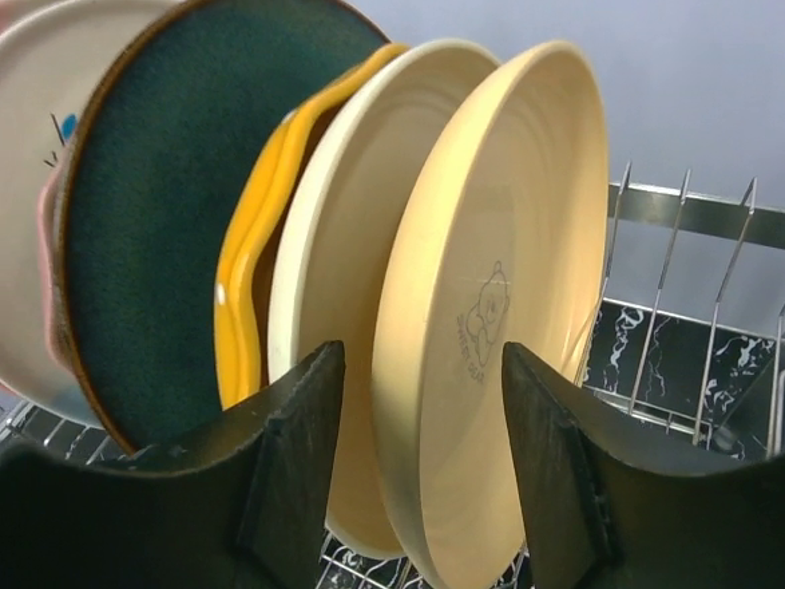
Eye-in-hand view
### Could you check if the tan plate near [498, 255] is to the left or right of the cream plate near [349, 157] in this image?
Right.

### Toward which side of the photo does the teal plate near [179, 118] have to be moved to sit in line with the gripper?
Right.

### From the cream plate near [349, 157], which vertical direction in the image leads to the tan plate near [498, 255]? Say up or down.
Down.

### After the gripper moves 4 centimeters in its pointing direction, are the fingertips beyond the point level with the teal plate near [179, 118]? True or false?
False.

